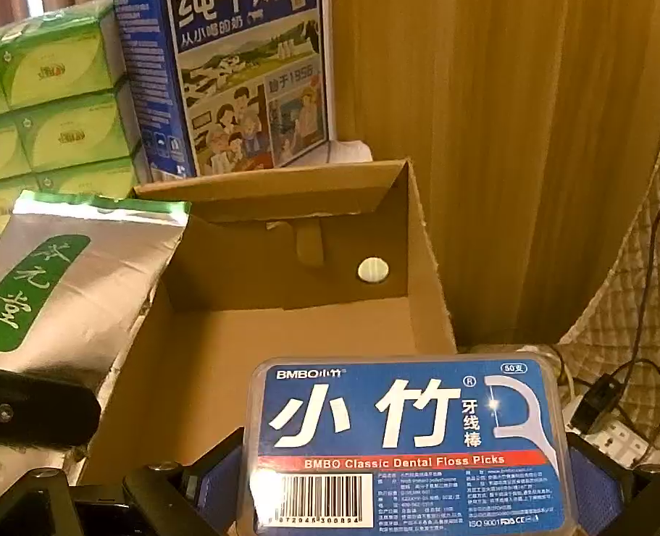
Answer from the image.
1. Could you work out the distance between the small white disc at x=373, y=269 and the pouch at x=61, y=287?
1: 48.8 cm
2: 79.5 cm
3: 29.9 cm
3
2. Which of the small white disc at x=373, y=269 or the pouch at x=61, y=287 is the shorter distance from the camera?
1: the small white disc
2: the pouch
2
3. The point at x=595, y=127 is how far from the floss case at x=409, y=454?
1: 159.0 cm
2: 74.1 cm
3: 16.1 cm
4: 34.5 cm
2
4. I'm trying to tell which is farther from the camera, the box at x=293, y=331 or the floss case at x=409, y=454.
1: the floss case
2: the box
2
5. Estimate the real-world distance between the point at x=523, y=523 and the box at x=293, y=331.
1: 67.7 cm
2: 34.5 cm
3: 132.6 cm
2
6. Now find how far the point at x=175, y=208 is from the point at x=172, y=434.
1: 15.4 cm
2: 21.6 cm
2
